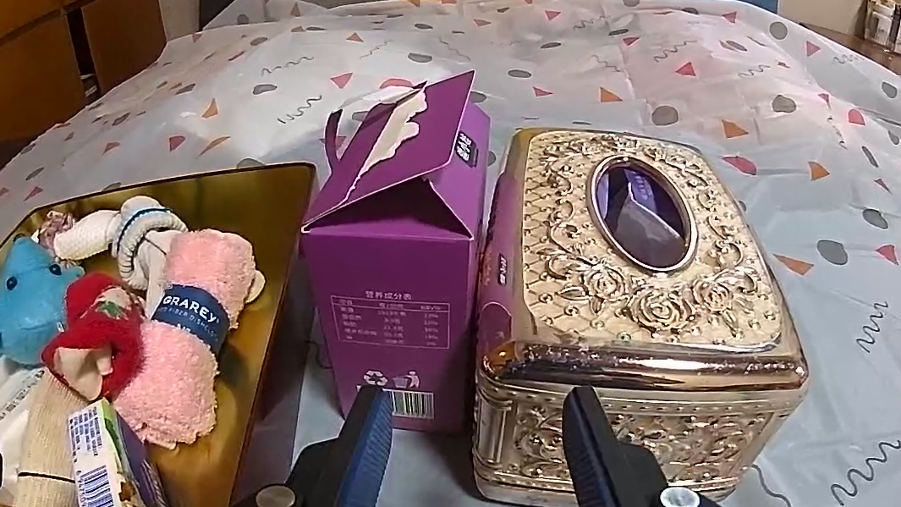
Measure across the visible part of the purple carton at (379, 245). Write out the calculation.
Physical span ≈ 6.1 cm
Opposite edges: (301, 240), (478, 253)
Span in pixels = √((478 - 301)² + (253 - 240)²) = 177 px
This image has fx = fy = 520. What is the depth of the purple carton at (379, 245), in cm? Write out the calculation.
Distance from the camera = focal length · physical span / span in pixels = 520 · 6.1 / 177 = 17.9 cm
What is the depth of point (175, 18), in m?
1.29
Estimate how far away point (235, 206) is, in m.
0.35
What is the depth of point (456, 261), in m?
0.18
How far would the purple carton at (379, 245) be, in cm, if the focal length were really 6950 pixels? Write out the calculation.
Distance from the camera = focal length · physical span / span in pixels = 6950 · 6.1 / 177 = 239.5 cm
